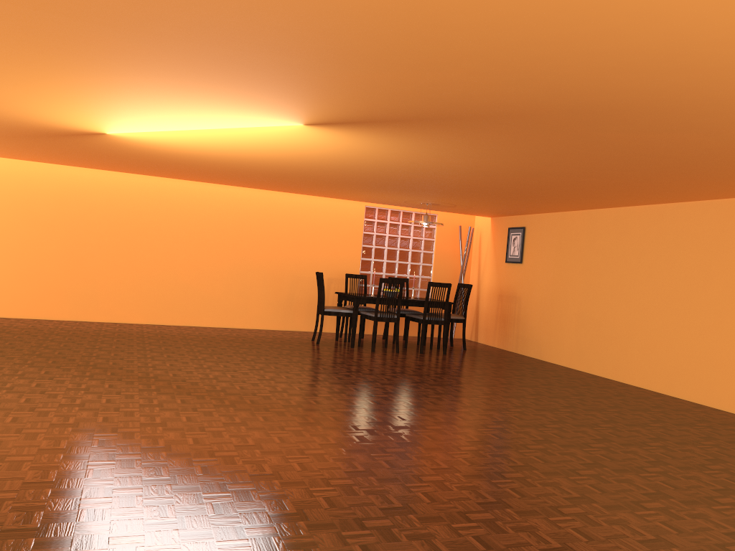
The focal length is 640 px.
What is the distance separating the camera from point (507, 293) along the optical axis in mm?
8130

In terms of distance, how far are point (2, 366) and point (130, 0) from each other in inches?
130

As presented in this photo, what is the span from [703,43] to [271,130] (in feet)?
8.57

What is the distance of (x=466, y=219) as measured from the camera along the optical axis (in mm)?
9004

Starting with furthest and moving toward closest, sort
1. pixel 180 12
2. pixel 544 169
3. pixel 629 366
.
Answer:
pixel 629 366
pixel 544 169
pixel 180 12

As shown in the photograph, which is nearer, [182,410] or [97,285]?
[182,410]

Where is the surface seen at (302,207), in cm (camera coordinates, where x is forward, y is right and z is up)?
(818, -83, 87)

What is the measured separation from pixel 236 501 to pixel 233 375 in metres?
2.52

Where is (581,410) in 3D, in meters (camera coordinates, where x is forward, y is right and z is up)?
(4.61, 1.55, -0.98)

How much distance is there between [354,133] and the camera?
3.90m

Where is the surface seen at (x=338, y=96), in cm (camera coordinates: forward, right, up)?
(307, -14, 86)

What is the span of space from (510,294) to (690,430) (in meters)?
3.90

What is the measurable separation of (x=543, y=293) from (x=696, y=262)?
2.14m

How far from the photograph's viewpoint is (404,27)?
212 cm

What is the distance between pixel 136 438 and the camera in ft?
9.96

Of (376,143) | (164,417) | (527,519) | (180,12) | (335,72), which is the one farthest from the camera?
(376,143)

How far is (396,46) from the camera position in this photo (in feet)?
7.57

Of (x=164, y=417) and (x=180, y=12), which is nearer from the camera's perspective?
(x=180, y=12)

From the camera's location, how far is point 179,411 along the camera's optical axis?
3608mm

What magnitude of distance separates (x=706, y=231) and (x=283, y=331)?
4848mm

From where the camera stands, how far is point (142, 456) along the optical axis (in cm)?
277

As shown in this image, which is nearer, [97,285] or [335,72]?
[335,72]

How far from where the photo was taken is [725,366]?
5116 mm
